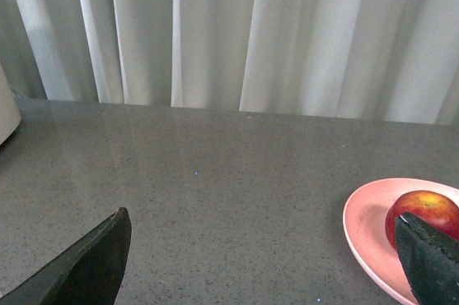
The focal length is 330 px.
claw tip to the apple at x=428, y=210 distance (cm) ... 32.9
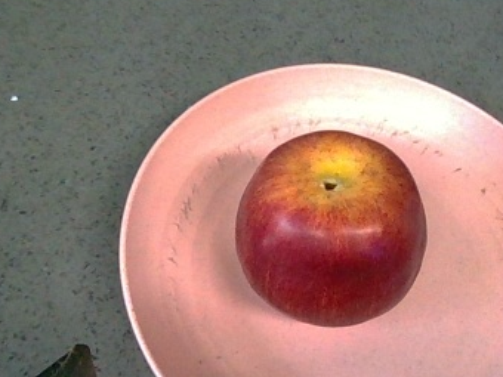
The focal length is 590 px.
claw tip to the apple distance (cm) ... 11.5
